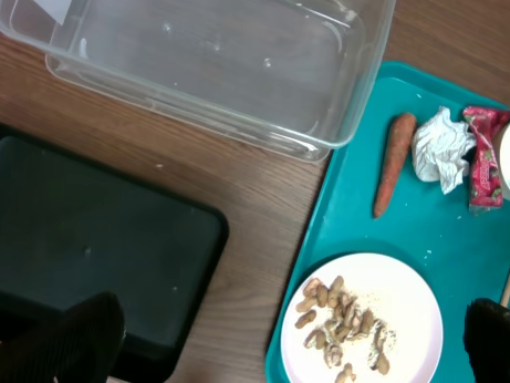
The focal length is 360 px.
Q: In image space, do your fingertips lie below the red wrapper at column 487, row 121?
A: Yep
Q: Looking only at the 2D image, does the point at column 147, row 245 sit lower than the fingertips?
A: Nope
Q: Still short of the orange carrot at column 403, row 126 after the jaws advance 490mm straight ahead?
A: Nope
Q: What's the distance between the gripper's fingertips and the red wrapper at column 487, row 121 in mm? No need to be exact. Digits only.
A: 410
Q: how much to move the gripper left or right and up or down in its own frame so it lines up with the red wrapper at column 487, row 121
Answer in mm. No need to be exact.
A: right 225; down 45
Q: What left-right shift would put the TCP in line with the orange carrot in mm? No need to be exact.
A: right 123
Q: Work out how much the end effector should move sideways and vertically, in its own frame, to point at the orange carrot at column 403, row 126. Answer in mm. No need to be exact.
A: right 123; down 49
